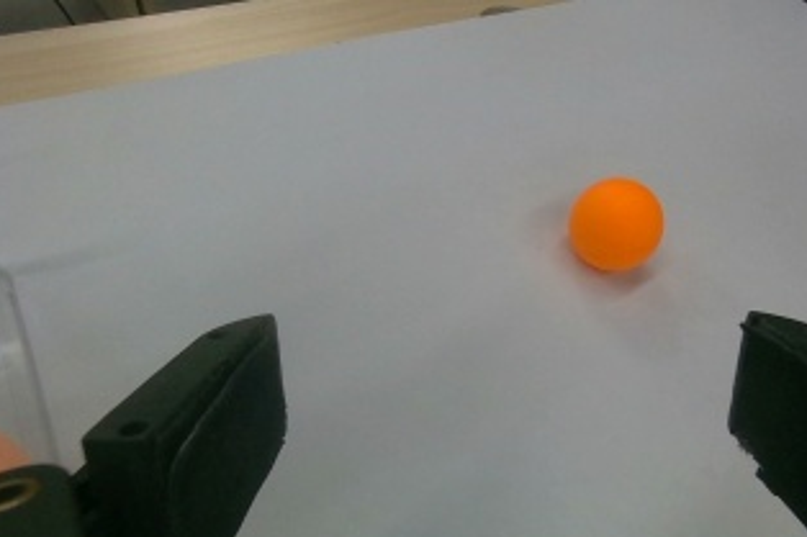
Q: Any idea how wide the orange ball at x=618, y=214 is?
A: Something like 0.038 m.
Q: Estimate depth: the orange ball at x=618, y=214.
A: Close to 0.225 m.
